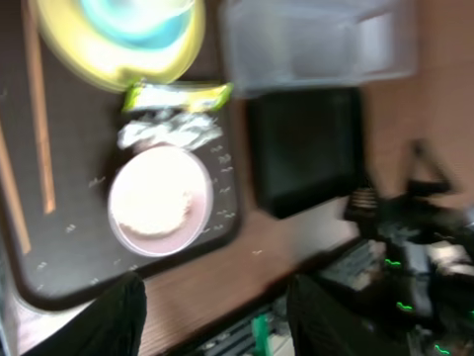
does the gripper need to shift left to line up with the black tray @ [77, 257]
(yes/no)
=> yes
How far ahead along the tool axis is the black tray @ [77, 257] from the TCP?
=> approximately 8.1 inches
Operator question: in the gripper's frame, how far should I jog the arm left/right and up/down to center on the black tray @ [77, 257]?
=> left 5.8 inches; down 6.3 inches
